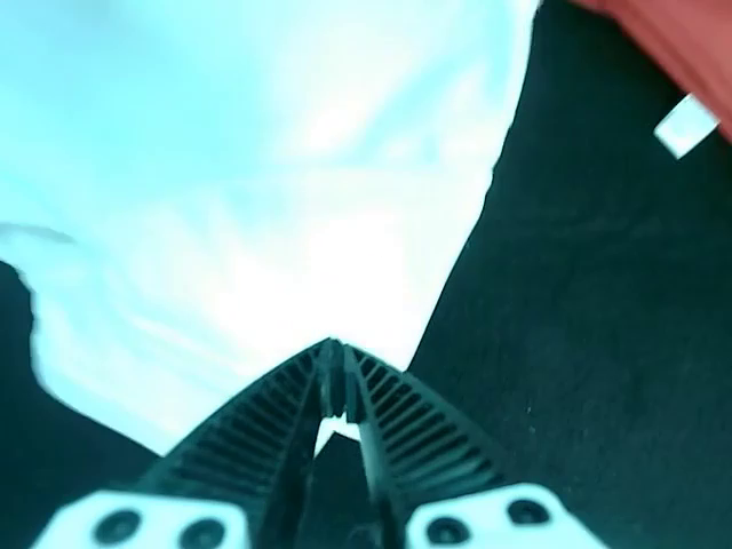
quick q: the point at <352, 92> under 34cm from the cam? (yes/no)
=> yes
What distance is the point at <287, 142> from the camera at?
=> approx. 18.6cm
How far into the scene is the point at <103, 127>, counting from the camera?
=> approx. 18.4cm
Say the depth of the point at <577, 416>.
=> approx. 20.7cm
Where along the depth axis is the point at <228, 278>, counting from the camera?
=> approx. 19.4cm
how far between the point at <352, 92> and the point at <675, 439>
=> approx. 18.6cm
